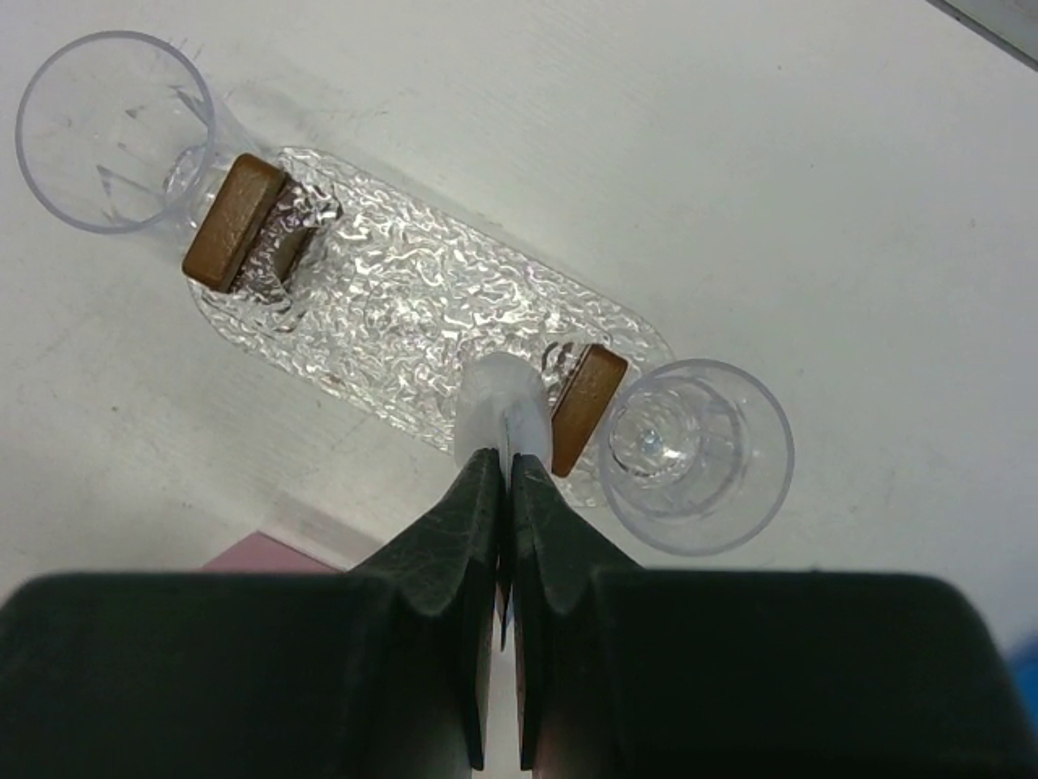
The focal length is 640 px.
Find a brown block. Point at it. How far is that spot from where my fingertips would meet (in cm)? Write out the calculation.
Where the fingertips would meet: pixel (502, 468), depth ~ 14.9 cm
Brown block: pixel (596, 377), depth ~ 27.7 cm
Ahead = object depth - fingertip depth = 27.7 - 14.9 = 12.8 cm
Right of the fingertips ~ 3.8 cm
Down from the fingertips ~ -2.3 cm
Total distance = sqrt(ahead**2 + right**2 + down**2) = sqrt(12.8**2 + 3.8**2 + (-2.3)**2) = 13.5 cm
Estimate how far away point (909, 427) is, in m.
0.368
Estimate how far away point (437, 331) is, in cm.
35.3
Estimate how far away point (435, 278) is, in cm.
35.3
